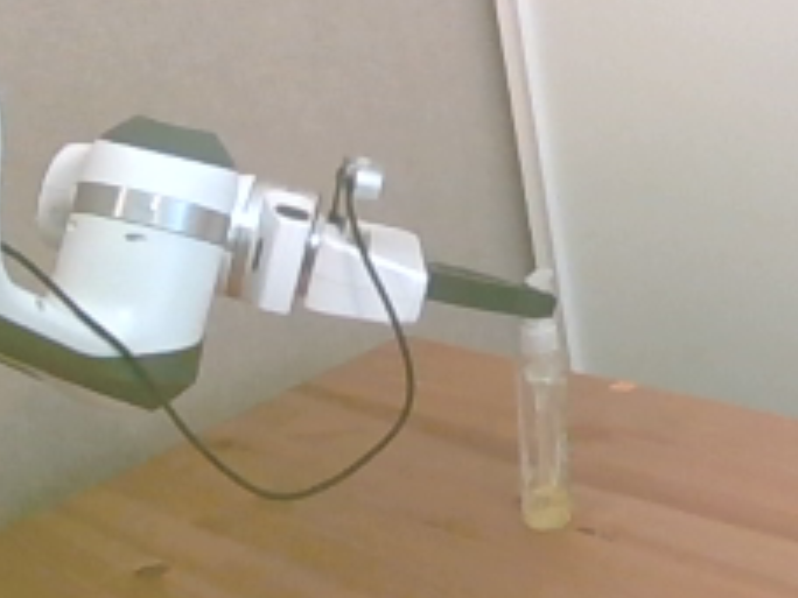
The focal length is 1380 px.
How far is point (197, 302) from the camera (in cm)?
84.4
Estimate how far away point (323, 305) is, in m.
0.886
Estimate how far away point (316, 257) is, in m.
0.890
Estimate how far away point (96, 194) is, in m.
0.829
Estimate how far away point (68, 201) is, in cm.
87.4
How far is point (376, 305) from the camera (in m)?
0.887
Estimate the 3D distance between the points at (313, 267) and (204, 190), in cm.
9.0
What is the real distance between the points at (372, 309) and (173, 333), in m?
0.124
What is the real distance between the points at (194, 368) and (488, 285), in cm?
21.9
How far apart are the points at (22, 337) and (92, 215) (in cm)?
12.0
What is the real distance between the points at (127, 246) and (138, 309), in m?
0.038
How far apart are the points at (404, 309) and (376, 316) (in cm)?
1.8
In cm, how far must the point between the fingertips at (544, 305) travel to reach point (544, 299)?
1.1
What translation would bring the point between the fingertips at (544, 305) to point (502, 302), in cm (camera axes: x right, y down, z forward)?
-2.9, -0.4, -2.0
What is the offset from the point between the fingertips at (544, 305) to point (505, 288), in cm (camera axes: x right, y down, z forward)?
-2.6, -1.4, -2.1
